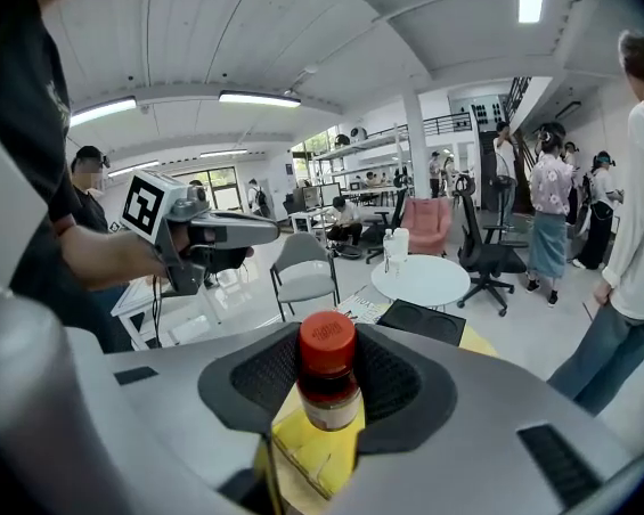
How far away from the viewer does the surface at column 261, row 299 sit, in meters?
Estimated at 2.288 m.

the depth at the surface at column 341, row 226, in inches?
Close to 115.3 in.

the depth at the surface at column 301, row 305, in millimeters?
About 1956 mm.

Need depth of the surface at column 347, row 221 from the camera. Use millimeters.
2842 mm, roughly.

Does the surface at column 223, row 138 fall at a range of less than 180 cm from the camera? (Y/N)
N

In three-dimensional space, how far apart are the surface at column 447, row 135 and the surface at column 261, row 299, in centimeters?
Just about 882.0 cm.

